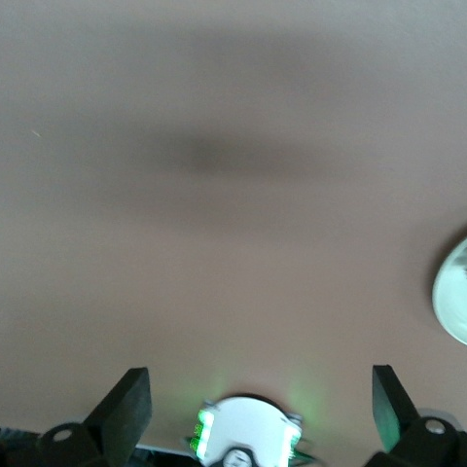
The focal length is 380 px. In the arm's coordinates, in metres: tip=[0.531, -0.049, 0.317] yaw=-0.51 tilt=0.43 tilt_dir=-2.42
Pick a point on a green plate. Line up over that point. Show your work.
Green plate: pixel (462, 299)
Where the gripper would land: (314, 152)
Offset right in the picture ≈ 0.206 m
Offset up in the picture ≈ -0.196 m
Picture right, in the arm's axes = (cos(yaw), sin(yaw)) = (cos(-0.51), sin(-0.51)) = (0.873, -0.488)
Picture up, in the arm's axes = (-sin(yaw), cos(yaw)) = (0.488, 0.873)
Move = offset right × picture right + offset up × picture up = 0.206 × (0.873, -0.488) + (-0.196) × (0.488, 0.873) = (0.084, -0.272) m
New position = tip + move = (0.531, -0.049) + (0.084, -0.272) = (0.615, -0.321) m
Length of the move = √(0.084² + (-0.272)²) = 0.285 m
Lined up already (within 0.02 m)? 0.285 ≥ 0.02, so no
